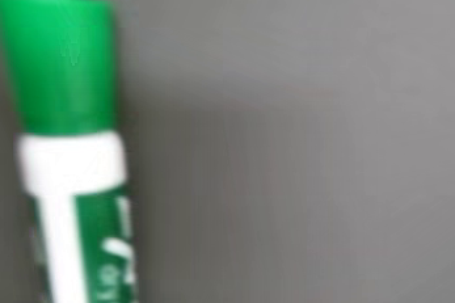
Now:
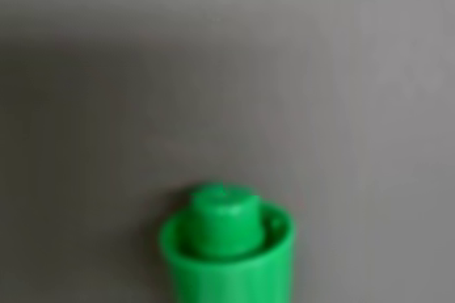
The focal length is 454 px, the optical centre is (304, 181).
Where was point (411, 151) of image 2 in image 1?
[345, 279]
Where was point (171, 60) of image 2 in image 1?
[190, 199]
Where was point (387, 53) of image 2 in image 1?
[332, 214]
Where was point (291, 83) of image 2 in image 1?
[267, 223]
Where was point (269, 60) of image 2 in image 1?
[253, 208]
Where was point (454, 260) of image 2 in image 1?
out of view
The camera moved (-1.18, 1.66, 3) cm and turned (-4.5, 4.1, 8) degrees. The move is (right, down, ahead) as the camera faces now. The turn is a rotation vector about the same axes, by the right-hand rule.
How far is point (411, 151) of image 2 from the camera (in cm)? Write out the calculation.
Same point in image 1: (345, 279)
Lens distortion: small
Without the rotation = (345, 279) rotated by (4.5, -4.1, -8) degrees = (323, 238)
Shift in x = 323 - 411 = -88 px
Pixels from centre = 323 - 304 = 19 px
Depth = (focal length * move right - pixels from centre * move ahead) / shift = (454 * (-1.18) - 19 * 3) / (-88) = (-535.72 - 57) / (-88) = -592.72 / (-88) = 6.7 cm
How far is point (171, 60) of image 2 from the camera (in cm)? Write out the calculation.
Same point in image 1: (190, 199)
Lens distortion: small
Without the rotation = (190, 199) rotated by (4.5, -4.1, -8) degrees = (156, 182)
Shift in y = 182 - 60 = 122 px
Pixels from centre = 182 - 181 = 1 px
Depth = (focal length * move down - pixels from centre * move ahead) / shift = (454 * 1.66 - 1 * 3) / 122 = (753.64 - 3) / 122 = 750.64 / 122 = 6.2 cm
